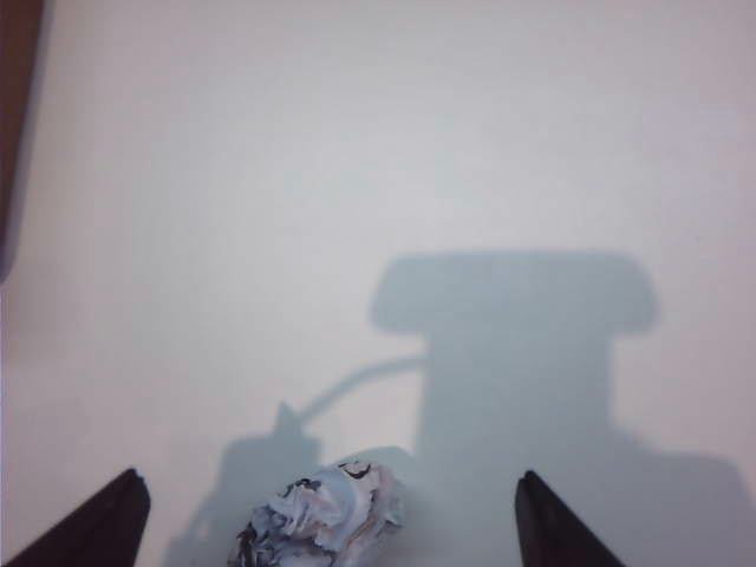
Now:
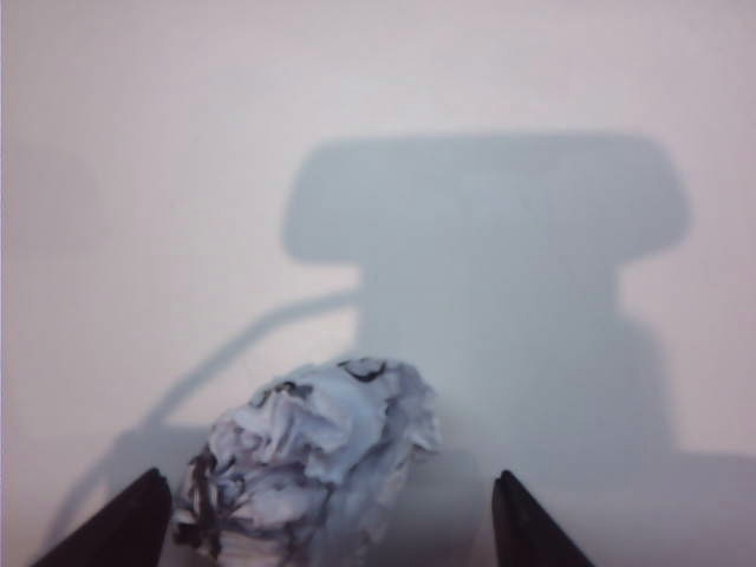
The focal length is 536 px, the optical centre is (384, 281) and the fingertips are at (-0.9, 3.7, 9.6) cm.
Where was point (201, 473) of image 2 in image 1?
[246, 542]
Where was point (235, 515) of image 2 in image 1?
out of view
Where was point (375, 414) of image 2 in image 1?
[363, 500]
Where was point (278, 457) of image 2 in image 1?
[297, 531]
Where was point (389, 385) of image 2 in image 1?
[373, 480]
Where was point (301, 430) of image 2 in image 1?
[313, 512]
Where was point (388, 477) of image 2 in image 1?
[370, 546]
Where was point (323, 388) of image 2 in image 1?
[327, 482]
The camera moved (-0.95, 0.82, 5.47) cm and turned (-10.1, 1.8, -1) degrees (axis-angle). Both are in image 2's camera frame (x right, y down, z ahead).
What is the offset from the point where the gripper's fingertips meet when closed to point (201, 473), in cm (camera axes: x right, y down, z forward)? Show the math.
In image 1: (246, 542)
Lens distortion: small
Without the rotation = (246, 542) rotated by (10.1, -1.8, 1) degrees = (234, 433)
Shift in y = 433 - 473 = -40 px
Pixels from centre = 433 - 281 = 152 px
Depth = (focal length * move down - pixels from centre * move ahead) / shift = (536 * 0.82 - 152 * 5.47) / (-40) = (439.52 - 831.44) / (-40) = -391.92 / (-40) = 9.8 cm
Right of the camera = (x - centre x) * depth / focal length = (201 - 384) * 9.8 / 536 = -3.3 cm
Down from the camera = (y - centre y) * depth / focal length = (473 - 281) * 9.8 / 536 = 3.5 cm
Offset = (right, down, depth) - fingertips = (-3.3, 3.5, 9.8) - (-0.9, 3.7, 9.6) = (-2.4, -0.2, 0.2) cm
Would the fingertips close on that exact spot? maybe
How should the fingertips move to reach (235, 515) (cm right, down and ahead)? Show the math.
In image 1: out of view, so can't triangulate
Depth ~ 9.5 cm
Right of the camera = (x - centre x) * depth / focal length = (235 - 384) * 9.5 / 536 = -2.6 cm
Down from the camera = (y - centre y) * depth / focal length = (515 - 281) * 9.5 / 536 = 4.1 cm
Offset = (right, down, depth) - fingertips = (-2.6, 4.1, 9.5) - (-0.9, 3.7, 9.6) = (-1.7, 0.4, -0.1) cm
Would the fingertips close on that exact spot? yes
